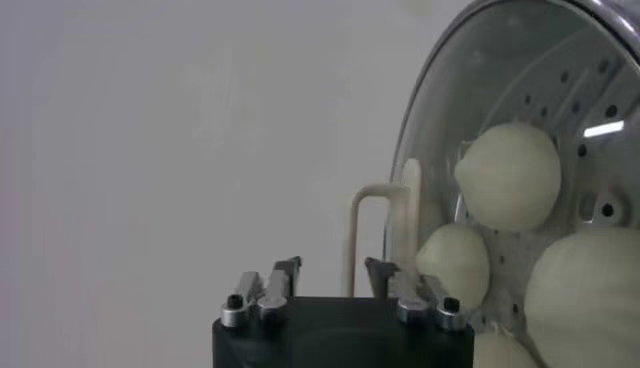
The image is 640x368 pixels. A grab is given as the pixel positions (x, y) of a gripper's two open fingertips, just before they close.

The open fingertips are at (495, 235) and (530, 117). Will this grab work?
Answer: Yes

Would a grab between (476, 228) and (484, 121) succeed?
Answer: No

